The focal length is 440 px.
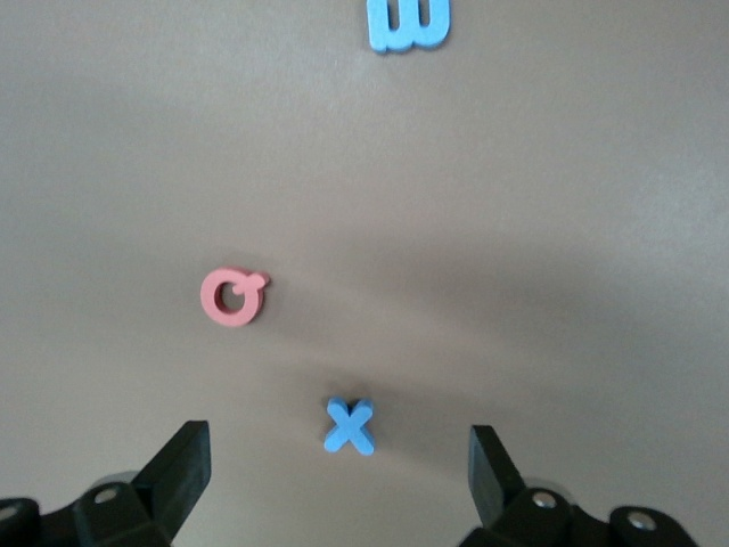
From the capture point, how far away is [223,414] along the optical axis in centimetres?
26.4

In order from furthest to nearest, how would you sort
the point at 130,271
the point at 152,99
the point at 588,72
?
the point at 130,271
the point at 152,99
the point at 588,72

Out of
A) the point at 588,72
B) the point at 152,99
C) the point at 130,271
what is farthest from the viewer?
the point at 130,271

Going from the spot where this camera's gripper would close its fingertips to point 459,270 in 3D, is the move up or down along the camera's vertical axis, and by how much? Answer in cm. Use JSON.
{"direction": "up", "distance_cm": 6.6}

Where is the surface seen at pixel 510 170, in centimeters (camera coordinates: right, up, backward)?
(7.0, 5.3, -21.6)

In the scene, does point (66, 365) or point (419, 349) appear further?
point (66, 365)

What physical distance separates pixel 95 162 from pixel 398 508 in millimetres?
264

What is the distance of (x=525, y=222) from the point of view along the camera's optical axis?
221 millimetres

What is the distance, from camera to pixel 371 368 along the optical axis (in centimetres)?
24.8

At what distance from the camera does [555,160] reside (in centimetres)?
21.3

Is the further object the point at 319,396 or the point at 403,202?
the point at 319,396

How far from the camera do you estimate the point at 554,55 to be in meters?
0.20

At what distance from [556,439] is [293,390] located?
15.2cm

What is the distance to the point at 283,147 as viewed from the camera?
0.733ft

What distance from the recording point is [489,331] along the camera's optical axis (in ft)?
0.78

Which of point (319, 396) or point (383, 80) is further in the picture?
point (319, 396)

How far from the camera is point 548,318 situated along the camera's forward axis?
0.23 meters

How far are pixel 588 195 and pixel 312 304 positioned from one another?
15.1 centimetres

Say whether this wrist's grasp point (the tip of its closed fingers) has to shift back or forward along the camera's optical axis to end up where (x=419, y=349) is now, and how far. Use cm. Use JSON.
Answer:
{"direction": "forward", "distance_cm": 7.8}

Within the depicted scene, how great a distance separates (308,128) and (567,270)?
0.15m

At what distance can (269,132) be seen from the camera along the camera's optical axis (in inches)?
8.75

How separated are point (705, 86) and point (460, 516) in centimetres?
26.0

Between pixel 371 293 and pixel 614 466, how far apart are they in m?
0.17

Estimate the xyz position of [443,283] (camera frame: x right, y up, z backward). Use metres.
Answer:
(0.040, -0.003, -0.233)

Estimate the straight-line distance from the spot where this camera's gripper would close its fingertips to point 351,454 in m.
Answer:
0.11

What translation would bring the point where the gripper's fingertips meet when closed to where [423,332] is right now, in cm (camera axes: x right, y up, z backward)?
(4.0, 3.3, -7.6)

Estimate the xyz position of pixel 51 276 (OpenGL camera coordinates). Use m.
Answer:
(-0.183, 0.001, -0.253)
